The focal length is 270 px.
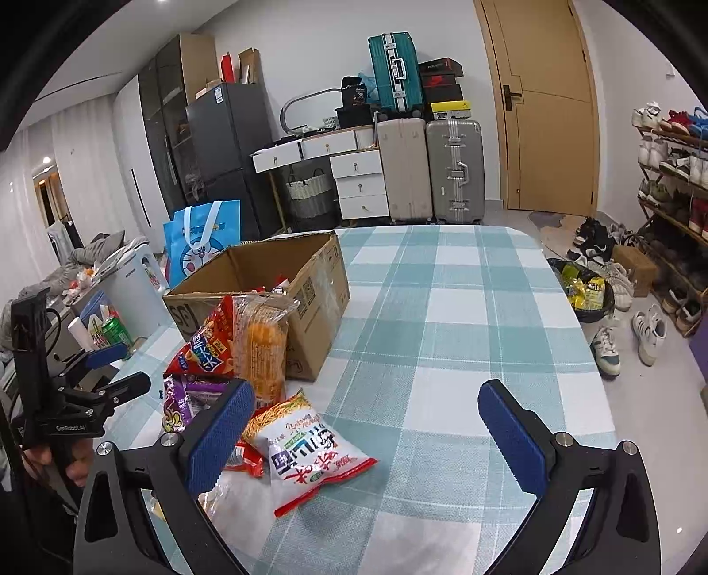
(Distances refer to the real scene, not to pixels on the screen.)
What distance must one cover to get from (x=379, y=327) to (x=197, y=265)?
2.177 feet

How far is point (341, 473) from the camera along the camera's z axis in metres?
0.190

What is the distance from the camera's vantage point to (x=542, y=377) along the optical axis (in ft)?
0.804

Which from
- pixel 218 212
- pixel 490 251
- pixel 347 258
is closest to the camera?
pixel 490 251

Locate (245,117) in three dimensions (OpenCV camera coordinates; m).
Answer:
(-1.101, -1.692, 1.840)

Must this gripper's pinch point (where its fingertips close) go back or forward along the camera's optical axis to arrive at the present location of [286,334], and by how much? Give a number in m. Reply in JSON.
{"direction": "forward", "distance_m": 0.114}

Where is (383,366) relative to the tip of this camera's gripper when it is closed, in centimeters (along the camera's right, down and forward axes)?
(1.8, 3.5, 18.1)

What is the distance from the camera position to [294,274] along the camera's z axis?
42.4cm

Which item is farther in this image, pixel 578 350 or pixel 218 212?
pixel 218 212

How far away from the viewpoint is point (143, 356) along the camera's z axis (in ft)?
1.229

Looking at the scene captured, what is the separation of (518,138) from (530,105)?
364 millimetres

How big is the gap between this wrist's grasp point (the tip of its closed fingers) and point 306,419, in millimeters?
115

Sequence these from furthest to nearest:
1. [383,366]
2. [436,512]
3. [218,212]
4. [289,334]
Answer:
[218,212]
[383,366]
[289,334]
[436,512]

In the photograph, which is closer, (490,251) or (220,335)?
(220,335)

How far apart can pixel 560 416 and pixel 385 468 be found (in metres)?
0.178

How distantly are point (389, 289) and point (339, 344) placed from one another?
0.449ft

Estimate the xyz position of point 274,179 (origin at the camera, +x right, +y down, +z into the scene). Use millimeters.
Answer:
(-832, -1120, 2147)

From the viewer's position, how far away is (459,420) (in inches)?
9.14

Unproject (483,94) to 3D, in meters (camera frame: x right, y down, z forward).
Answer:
(0.988, -1.781, 1.618)

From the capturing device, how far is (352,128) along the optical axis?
166.3cm

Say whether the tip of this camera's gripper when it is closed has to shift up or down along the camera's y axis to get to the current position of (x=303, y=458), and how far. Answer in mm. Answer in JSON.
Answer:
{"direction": "down", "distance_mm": 84}

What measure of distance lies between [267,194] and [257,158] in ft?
1.358

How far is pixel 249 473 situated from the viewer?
0.200 meters

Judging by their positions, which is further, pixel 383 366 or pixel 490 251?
pixel 490 251

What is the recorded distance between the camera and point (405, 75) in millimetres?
1366

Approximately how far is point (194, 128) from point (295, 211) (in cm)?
142.0

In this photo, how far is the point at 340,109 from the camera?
1.638m
